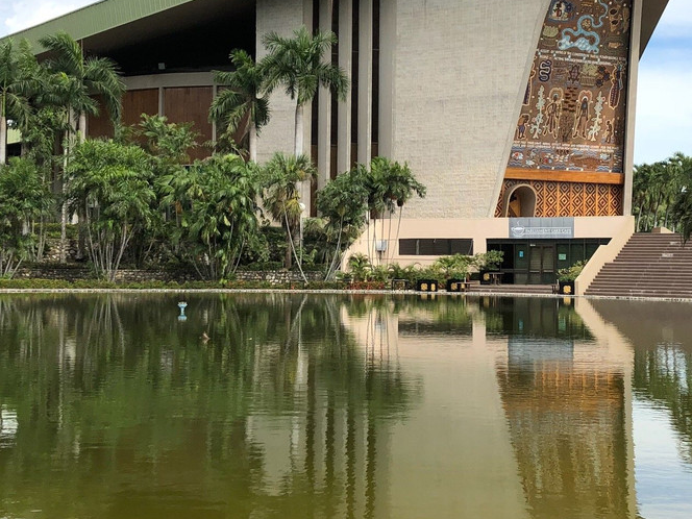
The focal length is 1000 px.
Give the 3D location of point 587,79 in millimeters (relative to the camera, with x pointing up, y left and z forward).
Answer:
(8612, -11547, 46966)

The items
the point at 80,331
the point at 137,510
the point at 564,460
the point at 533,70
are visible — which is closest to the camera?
the point at 137,510

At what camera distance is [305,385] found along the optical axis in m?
11.6

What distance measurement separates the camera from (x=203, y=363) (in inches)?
543

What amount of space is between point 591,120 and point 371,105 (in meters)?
10.8

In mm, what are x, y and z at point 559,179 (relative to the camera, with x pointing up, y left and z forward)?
(3801, -10167, 47048)

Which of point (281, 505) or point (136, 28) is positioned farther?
point (136, 28)

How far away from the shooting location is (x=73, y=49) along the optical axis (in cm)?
4619

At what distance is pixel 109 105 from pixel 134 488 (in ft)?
144

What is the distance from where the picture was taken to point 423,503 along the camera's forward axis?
6405 mm

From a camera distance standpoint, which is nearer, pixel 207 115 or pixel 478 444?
pixel 478 444

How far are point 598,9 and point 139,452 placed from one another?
42.5 metres

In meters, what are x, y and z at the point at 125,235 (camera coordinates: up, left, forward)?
(0.99, 8.72, 40.45)

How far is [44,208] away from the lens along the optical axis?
132ft

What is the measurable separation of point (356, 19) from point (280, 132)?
22.5 feet

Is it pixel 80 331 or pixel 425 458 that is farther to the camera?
pixel 80 331

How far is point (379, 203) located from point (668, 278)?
12.2 meters

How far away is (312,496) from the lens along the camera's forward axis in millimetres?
6619

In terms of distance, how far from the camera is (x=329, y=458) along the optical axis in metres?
7.73

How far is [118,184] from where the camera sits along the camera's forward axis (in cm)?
3973

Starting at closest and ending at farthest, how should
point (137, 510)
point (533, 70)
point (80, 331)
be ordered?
point (137, 510)
point (80, 331)
point (533, 70)

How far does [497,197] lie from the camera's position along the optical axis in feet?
149

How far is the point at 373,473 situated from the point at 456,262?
118ft
